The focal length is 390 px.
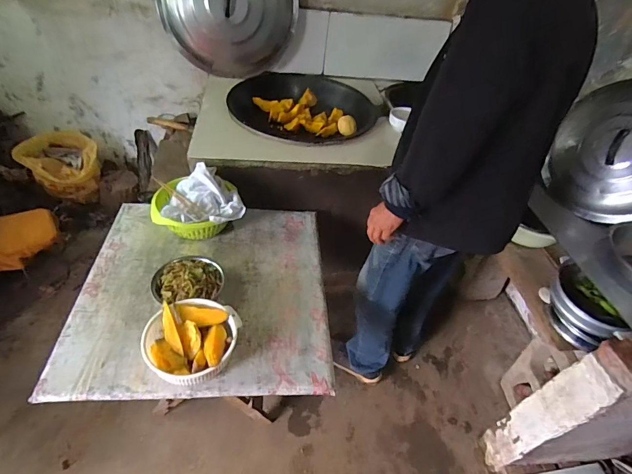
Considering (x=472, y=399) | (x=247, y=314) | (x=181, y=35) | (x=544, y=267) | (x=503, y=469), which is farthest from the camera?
(x=181, y=35)

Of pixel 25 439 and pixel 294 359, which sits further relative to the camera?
pixel 25 439

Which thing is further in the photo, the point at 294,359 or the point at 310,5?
the point at 310,5

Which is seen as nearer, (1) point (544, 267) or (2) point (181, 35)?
(1) point (544, 267)

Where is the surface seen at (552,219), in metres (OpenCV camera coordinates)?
(0.815, -0.061, 1.331)

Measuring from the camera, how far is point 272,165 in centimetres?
128.4

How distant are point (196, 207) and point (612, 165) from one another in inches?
49.56

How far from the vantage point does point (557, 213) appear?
4.275 ft

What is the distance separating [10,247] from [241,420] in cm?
105.3

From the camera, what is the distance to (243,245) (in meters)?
1.221

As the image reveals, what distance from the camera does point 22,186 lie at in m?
1.819

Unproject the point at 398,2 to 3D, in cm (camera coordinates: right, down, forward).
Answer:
(38.5, -109.5, 180.6)

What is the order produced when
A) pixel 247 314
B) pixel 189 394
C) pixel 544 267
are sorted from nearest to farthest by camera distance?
pixel 189 394, pixel 247 314, pixel 544 267

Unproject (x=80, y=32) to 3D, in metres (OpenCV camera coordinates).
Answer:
(-0.996, -0.863, 1.635)

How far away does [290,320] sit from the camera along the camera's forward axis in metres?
1.029

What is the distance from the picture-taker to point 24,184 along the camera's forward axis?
1821 millimetres

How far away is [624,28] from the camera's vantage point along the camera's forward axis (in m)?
1.263

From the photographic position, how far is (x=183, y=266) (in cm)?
105.7

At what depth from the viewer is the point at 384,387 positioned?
1.462 meters

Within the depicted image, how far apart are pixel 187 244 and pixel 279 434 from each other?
71.8 cm

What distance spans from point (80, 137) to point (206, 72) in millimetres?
689

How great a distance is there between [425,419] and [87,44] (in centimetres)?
204.7

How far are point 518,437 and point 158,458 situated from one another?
110.2 centimetres
